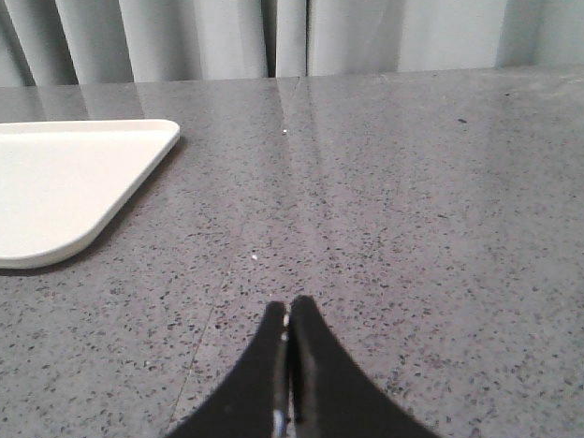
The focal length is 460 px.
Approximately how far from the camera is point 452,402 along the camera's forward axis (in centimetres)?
17.4

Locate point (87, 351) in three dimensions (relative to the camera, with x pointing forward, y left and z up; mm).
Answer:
(207, 91, -59)

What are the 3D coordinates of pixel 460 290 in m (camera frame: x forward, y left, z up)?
(0.227, -0.082, -0.035)

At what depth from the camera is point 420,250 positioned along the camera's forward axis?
0.257 m

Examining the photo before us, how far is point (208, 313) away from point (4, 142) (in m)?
0.345

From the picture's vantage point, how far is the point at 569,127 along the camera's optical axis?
0.396m

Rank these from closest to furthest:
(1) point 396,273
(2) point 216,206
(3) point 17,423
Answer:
(3) point 17,423
(1) point 396,273
(2) point 216,206

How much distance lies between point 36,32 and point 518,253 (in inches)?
26.12

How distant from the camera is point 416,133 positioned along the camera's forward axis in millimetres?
408

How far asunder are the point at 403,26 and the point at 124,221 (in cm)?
47.2

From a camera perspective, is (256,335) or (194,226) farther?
(194,226)

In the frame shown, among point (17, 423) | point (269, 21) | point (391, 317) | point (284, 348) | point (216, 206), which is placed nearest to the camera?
point (284, 348)

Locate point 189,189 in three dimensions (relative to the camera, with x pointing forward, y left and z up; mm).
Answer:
(340, 76, 22)

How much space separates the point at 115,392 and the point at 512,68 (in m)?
0.575

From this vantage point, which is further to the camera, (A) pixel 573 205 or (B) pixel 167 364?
(A) pixel 573 205

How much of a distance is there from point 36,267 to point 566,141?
0.389 meters

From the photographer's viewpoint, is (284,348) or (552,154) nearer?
(284,348)

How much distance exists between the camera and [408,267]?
9.62 inches

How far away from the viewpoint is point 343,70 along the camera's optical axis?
1.999ft

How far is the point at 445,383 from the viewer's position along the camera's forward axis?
181mm

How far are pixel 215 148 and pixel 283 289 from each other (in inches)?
8.28

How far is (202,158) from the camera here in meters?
0.390

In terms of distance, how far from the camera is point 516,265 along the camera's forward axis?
0.241 m
